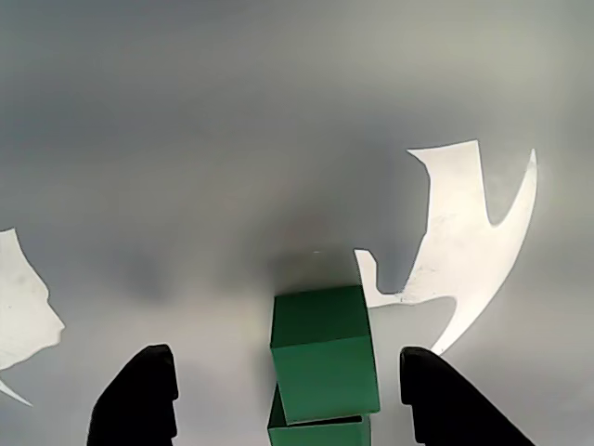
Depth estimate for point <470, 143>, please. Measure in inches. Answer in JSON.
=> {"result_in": 4.8}
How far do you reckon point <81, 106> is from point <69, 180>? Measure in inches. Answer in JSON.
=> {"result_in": 0.7}
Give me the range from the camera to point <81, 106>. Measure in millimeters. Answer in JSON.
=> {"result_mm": 105}
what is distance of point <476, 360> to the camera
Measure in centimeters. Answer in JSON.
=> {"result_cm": 14.3}
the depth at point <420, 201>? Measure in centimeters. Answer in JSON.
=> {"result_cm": 12.4}
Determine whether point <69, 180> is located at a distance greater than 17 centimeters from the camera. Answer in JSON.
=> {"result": false}
